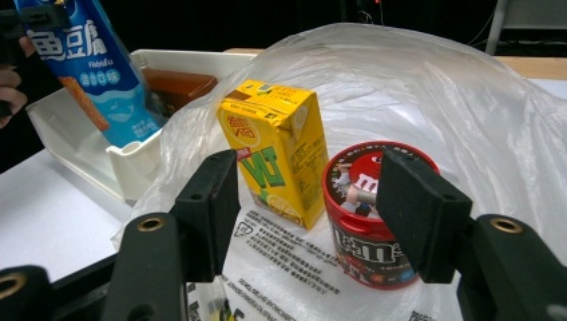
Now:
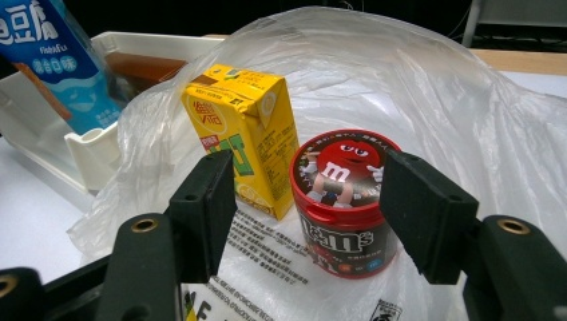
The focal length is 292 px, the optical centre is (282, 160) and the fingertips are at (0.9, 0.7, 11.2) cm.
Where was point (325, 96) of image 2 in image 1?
[351, 108]
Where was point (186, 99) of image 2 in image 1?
[221, 114]
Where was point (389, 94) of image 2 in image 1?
[417, 105]
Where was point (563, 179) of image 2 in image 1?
out of view
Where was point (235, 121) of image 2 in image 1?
[269, 135]
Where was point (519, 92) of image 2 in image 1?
[556, 103]
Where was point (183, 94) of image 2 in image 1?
[219, 109]
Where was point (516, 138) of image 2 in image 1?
[554, 149]
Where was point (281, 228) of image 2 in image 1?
[311, 237]
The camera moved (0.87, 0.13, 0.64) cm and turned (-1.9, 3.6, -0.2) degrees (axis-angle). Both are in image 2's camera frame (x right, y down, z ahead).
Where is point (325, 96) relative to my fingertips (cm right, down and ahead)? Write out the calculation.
Same point in image 1: (351, 108)
Lens distortion: small
With the camera's turn undone = (351, 108) rotated by (1.9, -3.6, 0.2) degrees = (332, 99)
Parallax in x = 332 - 325 = 7 px, too small to triangulate
Depth ≈ 26.9 cm
Right of the camera = (x - centre x) · depth / focal length = (325 - 282) · 26.9 / 292 = 4.0 cm
Down from the camera = (y - centre y) · depth / focal length = (96 - 160) · 26.9 / 292 = -5.9 cm
From the fingertips = (right, down, depth) - fingertips = (4.0, -5.9, 26.9) - (0.9, 0.7, 11.2) = (3.1, -6.6, 15.7) cm
Between the fingers? no
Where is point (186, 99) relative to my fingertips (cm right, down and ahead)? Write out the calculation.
Same point in image 1: (221, 114)
Lens distortion: small
With the camera's turn undone = (221, 114) rotated by (1.9, -3.6, 0.2) degrees = (201, 103)
Parallax in x = 201 - 186 = 15 px
Pixels from centre = 201 - 282 = -81 px
Depth = (focal length · move right - pixels from centre · move ahead) / parallax = (292 · 0.87 - (-81) · 0.64) / 15 = (254.04 - (-51.84)) / 15 = 305.88 / 15 = 20.4 cm
Right of the camera = (x - centre x) · depth / focal length = (186 - 282) · 20.4 / 292 = -6.7 cm
Down from the camera = (y - centre y) · depth / focal length = (99 - 160) · 20.4 / 292 = -4.3 cm
From the fingertips = (right, down, depth) - fingertips = (-6.7, -4.3, 20.4) - (0.9, 0.7, 11.2) = (-7.6, -5.0, 9.2) cm
Between the fingers? no
